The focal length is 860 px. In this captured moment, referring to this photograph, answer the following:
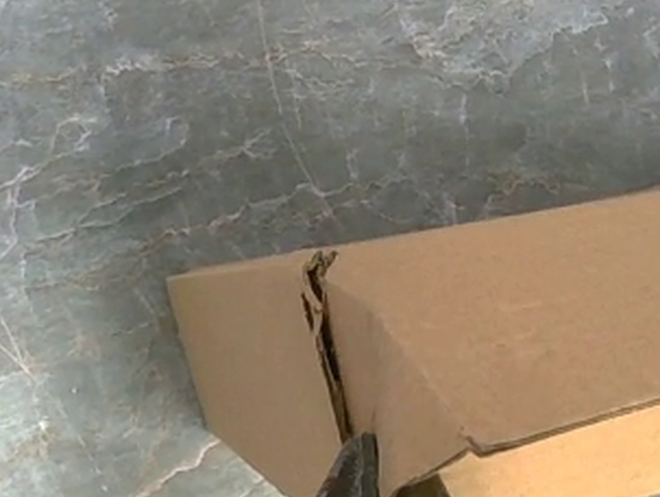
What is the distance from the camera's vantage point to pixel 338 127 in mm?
346

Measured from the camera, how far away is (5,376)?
302mm

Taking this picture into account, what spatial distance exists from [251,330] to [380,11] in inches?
7.52

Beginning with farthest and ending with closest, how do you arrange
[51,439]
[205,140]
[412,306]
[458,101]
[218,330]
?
1. [458,101]
2. [205,140]
3. [51,439]
4. [218,330]
5. [412,306]

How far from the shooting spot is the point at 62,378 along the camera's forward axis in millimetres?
308

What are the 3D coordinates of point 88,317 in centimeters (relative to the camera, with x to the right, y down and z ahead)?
(-8.6, 2.5, 31.2)

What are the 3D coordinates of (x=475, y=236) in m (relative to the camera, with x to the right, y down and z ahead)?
(0.027, -0.002, 0.160)

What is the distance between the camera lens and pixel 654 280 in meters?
0.15

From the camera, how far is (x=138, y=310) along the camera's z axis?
0.32 metres

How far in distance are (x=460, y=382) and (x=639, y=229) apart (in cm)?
6.1

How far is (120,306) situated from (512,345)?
0.697 ft

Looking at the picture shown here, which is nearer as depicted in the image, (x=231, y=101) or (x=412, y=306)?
(x=412, y=306)

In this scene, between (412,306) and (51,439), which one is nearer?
(412,306)

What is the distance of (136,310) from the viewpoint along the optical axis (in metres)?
0.32

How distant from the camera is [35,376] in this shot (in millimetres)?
305

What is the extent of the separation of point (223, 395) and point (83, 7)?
0.15 m

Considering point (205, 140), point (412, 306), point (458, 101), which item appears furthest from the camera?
point (458, 101)

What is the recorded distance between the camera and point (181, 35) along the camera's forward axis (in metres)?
0.33

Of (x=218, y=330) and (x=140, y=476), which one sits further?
(x=140, y=476)

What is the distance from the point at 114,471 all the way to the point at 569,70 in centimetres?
25.4

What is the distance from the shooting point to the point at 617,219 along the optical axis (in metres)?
0.16

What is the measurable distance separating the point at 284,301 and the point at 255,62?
0.18 meters

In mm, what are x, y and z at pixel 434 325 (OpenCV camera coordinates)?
(17, 12, 134)
